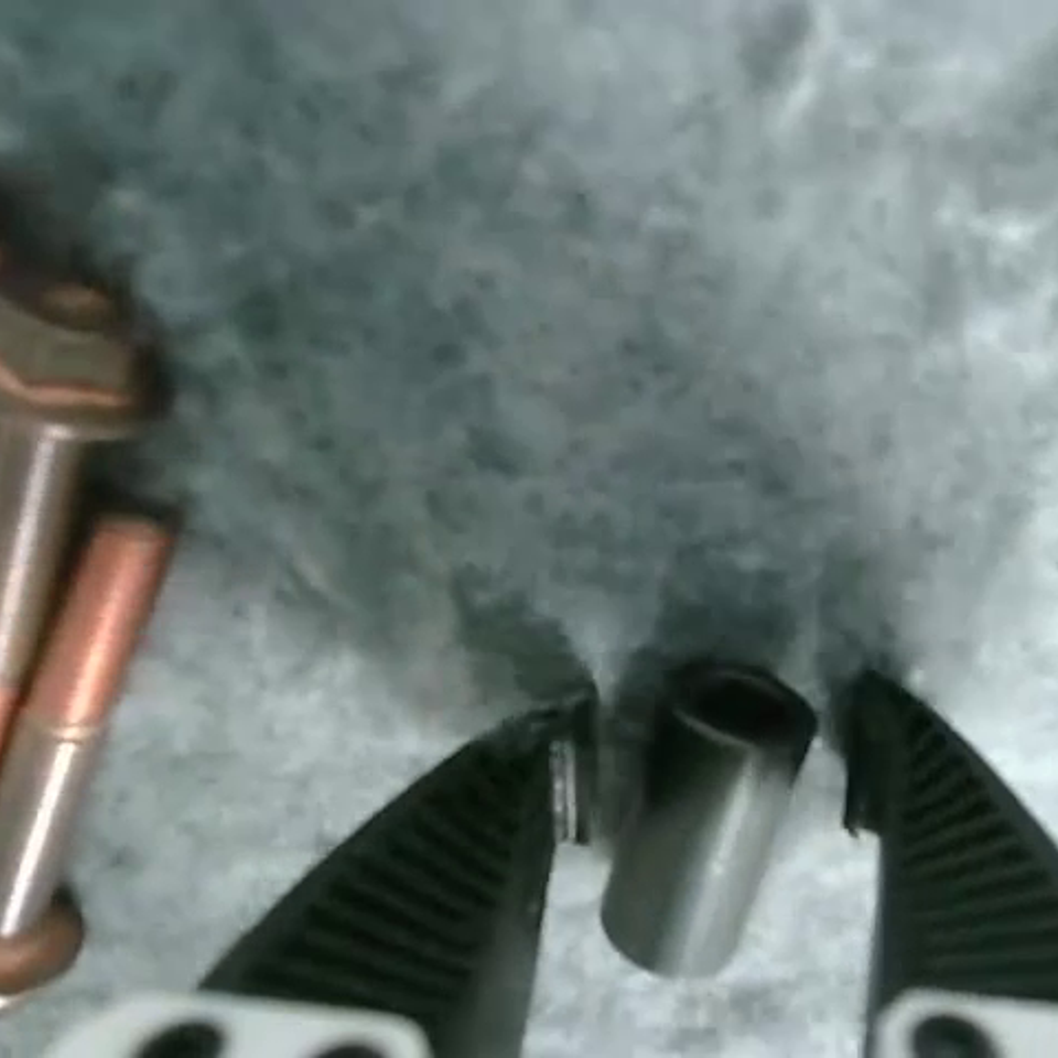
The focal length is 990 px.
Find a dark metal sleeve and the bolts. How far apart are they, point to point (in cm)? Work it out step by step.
Dark metal sleeve: at (713, 818), depth ≈ 10.3 cm
Bolts: at (87, 655), depth ≈ 10.6 cm
Gap across the image ≈ 6.9 cm
Depth gap = 10.6 − 10.3 = 0.3 cm
Distance = √(gap across the image² + depth gap²) = √(6.9² + 0.3²) = 6.9 cm
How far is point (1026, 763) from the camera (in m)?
0.115
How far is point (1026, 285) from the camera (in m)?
0.092
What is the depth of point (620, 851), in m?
0.111
